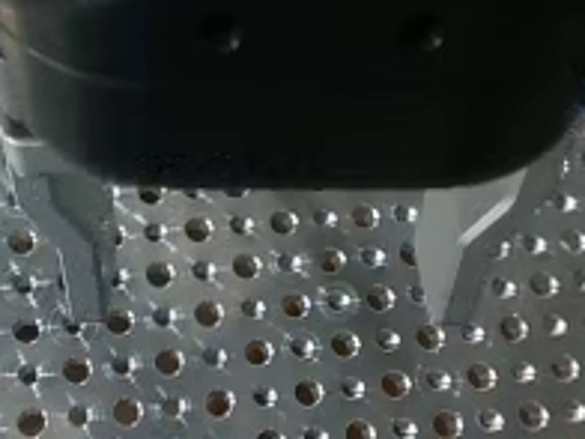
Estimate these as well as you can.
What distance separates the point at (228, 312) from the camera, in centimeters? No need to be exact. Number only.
29

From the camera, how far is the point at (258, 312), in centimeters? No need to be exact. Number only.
29

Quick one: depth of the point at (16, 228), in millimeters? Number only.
281

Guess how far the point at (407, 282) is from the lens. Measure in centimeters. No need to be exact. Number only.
30

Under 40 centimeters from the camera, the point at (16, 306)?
Yep.

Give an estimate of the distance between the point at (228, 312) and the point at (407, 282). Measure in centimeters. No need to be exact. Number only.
6

